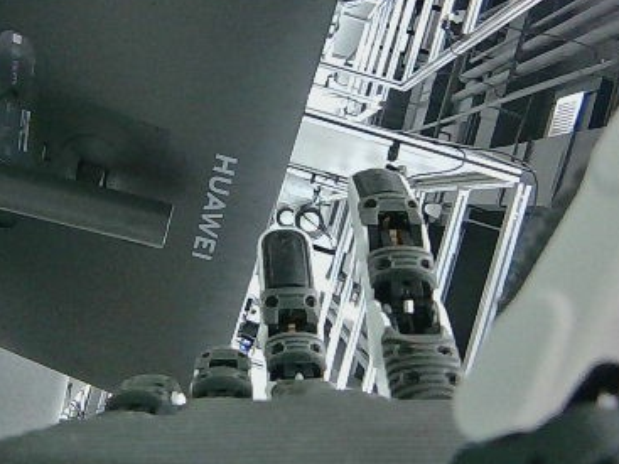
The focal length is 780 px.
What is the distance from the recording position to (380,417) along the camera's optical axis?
3.90 inches

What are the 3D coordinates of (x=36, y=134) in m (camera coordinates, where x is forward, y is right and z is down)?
(0.625, -0.225, -0.080)

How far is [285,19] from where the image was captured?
545 millimetres

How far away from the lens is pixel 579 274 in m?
0.074

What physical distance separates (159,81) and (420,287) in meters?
0.430

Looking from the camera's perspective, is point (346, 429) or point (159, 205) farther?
point (159, 205)

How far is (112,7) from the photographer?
1.843 ft

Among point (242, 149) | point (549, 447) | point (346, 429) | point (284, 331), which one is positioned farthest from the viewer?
point (242, 149)

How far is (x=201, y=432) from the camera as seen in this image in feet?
0.309

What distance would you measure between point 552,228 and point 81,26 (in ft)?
1.809

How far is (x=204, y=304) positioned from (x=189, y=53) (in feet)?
0.733

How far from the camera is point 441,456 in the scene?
0.088 m

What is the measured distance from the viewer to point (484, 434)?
76 mm

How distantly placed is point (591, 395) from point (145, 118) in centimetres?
55.7

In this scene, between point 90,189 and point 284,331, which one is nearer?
point 284,331

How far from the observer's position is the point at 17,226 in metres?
0.673

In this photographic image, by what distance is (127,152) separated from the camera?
2.018 ft

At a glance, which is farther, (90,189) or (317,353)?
(90,189)

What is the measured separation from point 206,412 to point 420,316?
9.8 centimetres

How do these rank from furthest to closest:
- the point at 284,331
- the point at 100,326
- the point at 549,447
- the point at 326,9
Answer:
the point at 100,326
the point at 326,9
the point at 284,331
the point at 549,447

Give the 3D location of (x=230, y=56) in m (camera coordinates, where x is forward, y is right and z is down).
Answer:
(0.563, -0.058, -0.128)

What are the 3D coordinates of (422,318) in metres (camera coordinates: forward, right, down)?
(0.191, 0.027, 0.020)

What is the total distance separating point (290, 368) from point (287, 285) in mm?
26
